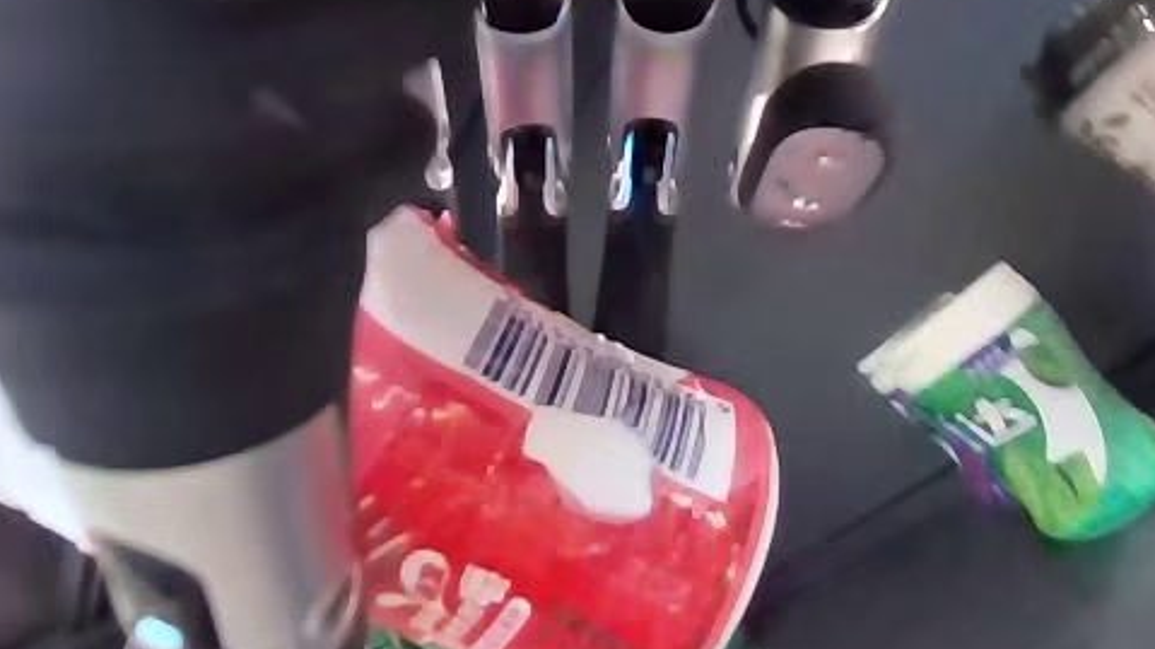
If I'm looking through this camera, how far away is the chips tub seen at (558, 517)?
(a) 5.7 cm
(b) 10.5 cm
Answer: (b)
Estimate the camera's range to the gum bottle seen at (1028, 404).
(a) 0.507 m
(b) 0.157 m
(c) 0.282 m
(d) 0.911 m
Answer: (c)
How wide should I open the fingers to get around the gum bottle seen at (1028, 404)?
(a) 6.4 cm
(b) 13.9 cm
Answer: (a)
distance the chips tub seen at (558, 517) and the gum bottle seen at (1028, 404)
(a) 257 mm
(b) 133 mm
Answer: (a)
